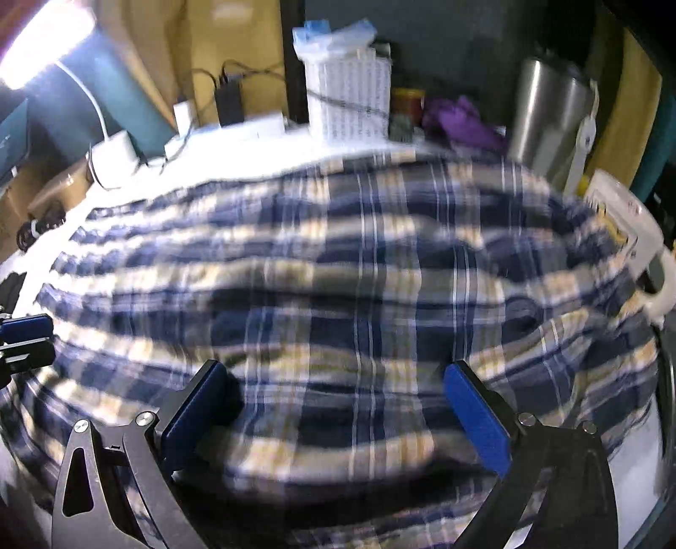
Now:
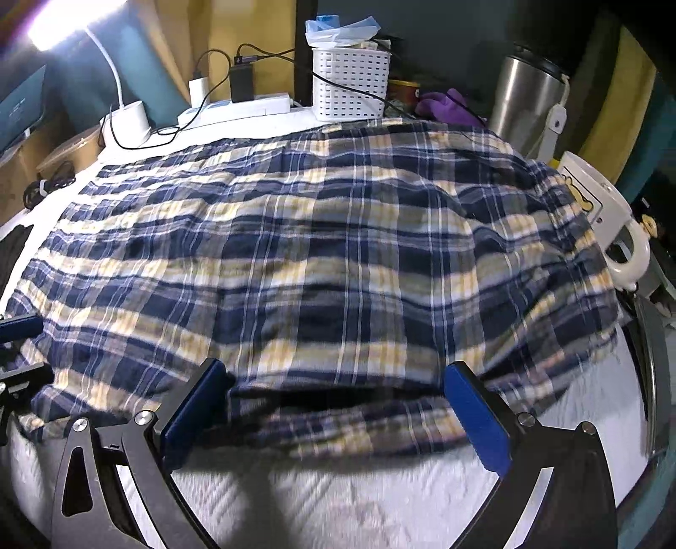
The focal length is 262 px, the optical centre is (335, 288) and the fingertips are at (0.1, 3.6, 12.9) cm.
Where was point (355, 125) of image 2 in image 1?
[360, 160]
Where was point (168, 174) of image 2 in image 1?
[152, 224]
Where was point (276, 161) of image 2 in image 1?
[266, 210]
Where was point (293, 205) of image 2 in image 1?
[287, 273]
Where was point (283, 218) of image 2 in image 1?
[276, 291]
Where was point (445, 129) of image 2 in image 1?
[468, 162]
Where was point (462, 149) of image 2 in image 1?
[489, 188]
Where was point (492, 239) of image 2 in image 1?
[527, 310]
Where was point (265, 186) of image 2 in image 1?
[255, 246]
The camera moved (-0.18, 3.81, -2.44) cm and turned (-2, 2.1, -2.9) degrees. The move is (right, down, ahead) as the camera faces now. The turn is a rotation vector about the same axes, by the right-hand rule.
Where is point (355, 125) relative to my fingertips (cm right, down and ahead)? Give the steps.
In image 1: (360, 160)
Lens distortion: too large to triangulate
Depth by eye ~ 17.8 cm
Right of the camera ~ 1.6 cm
Down from the camera ~ -13.0 cm
Offset = (right, down, depth) - fingertips = (1.6, -13.0, 17.8) - (0.1, 3.6, 12.9) = (1.5, -16.6, 4.9) cm
Between the fingers? no
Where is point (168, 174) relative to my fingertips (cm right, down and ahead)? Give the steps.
In image 1: (152, 224)
Lens distortion: too large to triangulate
Depth by eye ~ 19.5 cm
Right of the camera ~ -16.0 cm
Down from the camera ~ -10.9 cm
Offset = (right, down, depth) - fingertips = (-16.0, -10.9, 19.5) - (0.1, 3.6, 12.9) = (-16.1, -14.5, 6.6) cm
Between the fingers? no
